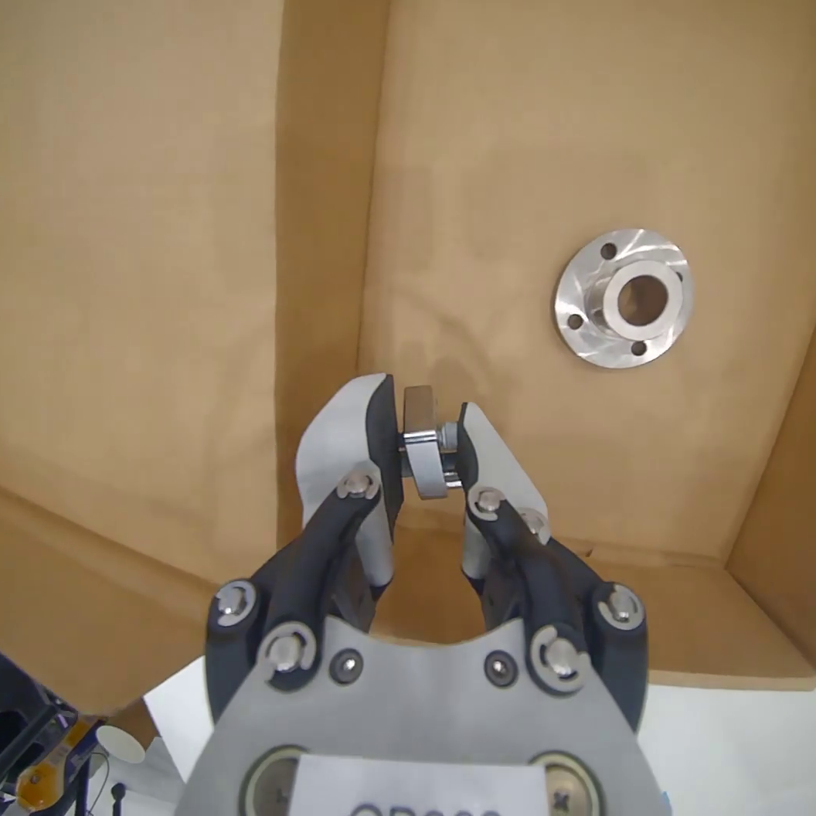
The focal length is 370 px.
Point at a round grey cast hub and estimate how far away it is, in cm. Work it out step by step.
Pixel: (623, 304)
Edge pixels: (623, 229), (623, 367)
Size in the image = 367 − 229 = 138 px
Real size ≈ 5.7 cm
Depth = focal length × real size ÷ size in the image = 370 × 5.7 ÷ 138 = 15.3 cm
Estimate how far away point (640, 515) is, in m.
0.180
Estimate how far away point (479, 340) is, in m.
0.164
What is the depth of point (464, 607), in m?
0.156
